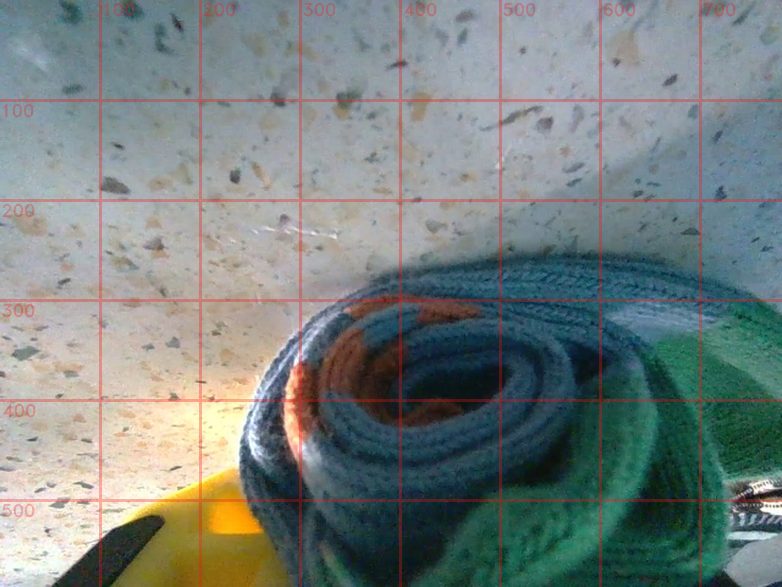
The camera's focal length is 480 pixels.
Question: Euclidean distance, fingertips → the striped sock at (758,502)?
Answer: 18.7 centimeters.

